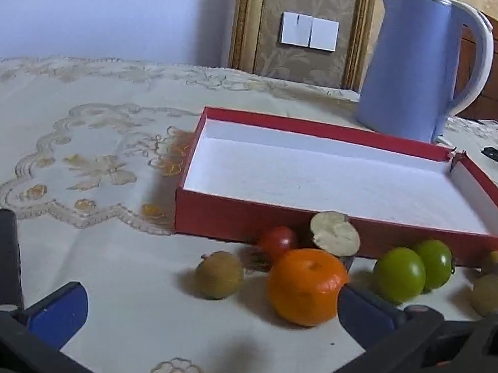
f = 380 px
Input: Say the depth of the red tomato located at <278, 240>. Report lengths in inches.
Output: 9.1 in
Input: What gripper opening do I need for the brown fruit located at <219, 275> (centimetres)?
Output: 2.7 cm
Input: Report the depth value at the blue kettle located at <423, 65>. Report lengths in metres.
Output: 0.463 m
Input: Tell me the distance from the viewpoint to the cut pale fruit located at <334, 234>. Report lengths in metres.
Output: 0.224 m
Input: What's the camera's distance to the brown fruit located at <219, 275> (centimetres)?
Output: 20.1 cm
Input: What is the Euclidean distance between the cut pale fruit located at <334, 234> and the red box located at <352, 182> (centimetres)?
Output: 15.3 cm
